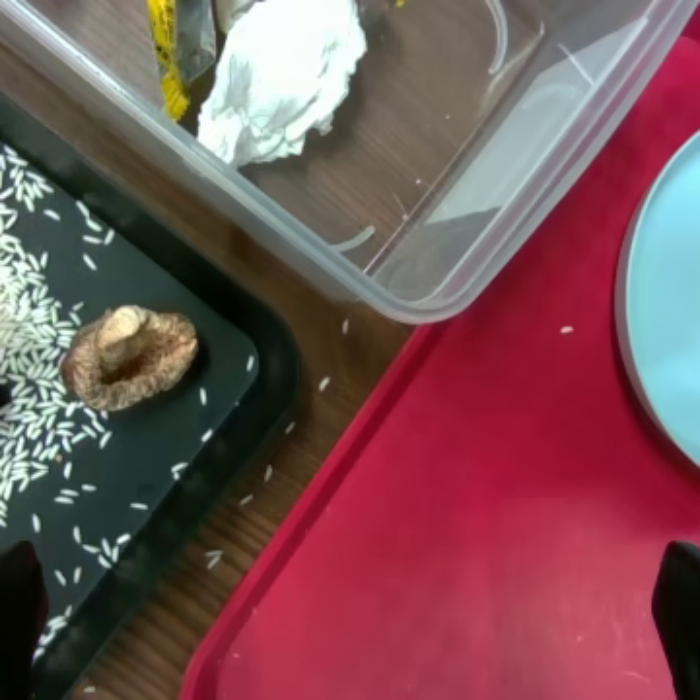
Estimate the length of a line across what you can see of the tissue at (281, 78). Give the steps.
True size ≈ 4.7 cm
Endpoints: (220, 57), (343, 101)
Size in the image = √((343 - 220)² + (101 - 57)²) = 131 px
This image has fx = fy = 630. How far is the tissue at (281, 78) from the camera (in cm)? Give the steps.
Depth = focal length · true size / size in the image = 630 · 4.7 / 131 = 22.6 cm
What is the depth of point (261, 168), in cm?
25.3
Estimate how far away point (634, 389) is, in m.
0.30
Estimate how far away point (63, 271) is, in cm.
23.3
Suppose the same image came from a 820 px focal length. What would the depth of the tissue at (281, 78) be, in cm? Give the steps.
Depth = focal length · true size / size in the image = 820 · 4.7 / 131 = 29.4 cm
